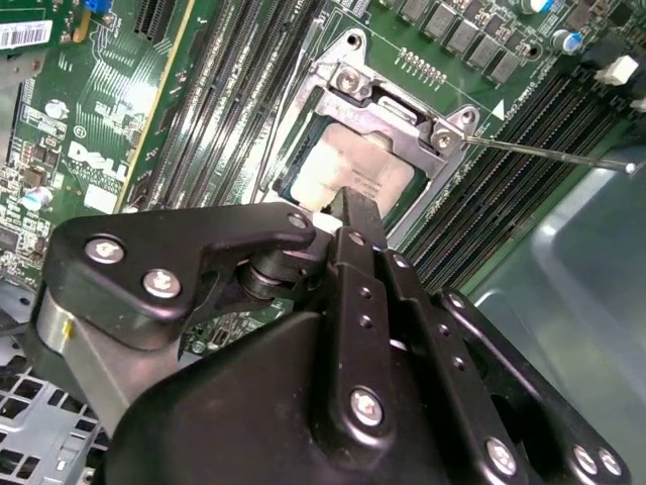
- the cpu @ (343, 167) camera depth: 0.171 m
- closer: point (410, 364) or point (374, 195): point (410, 364)
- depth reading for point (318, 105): 0.159 m
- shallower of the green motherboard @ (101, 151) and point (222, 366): point (222, 366)
